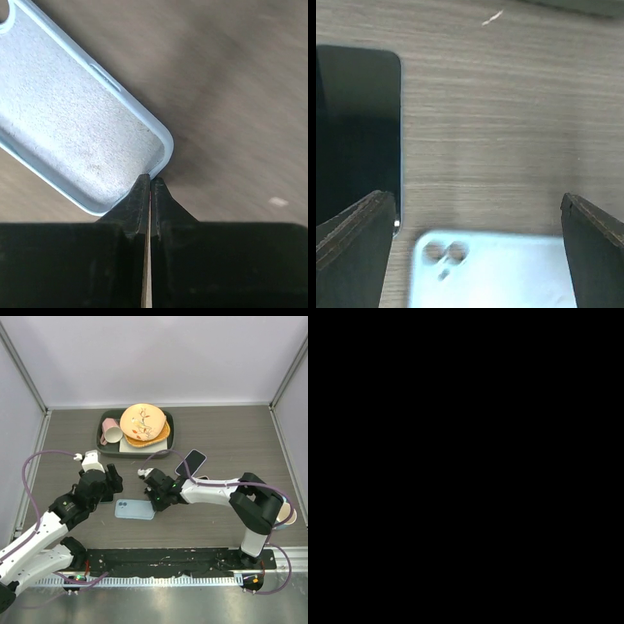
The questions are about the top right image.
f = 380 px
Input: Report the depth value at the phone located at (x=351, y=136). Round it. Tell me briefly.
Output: It's 0.28 metres away.
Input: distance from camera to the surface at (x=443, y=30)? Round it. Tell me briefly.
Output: Somewhere near 0.32 metres.
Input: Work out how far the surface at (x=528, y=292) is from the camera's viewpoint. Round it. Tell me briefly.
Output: Roughly 0.30 metres.
